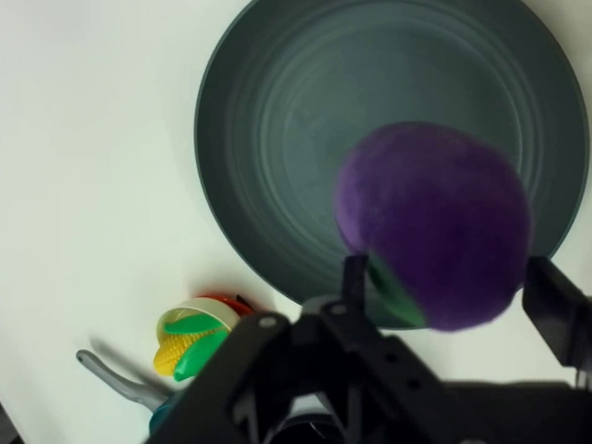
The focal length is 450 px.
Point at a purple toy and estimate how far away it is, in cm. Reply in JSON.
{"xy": [432, 213], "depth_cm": 14.4}
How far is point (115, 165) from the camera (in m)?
0.375
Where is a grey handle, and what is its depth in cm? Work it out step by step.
Pixel: (133, 390)
Edge pixels: (76, 355), (160, 405)
Span in pixels = √((160 - 76)² + (405 - 355)²) = 98 px
True span ≈ 10.1 cm
Depth = focal length · true span / span in pixels = 450 · 10.1 / 98 = 46.4 cm
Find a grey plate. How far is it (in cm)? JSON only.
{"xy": [330, 68], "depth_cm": 30.0}
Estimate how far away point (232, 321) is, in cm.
37.5
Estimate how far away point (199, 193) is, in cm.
37.3
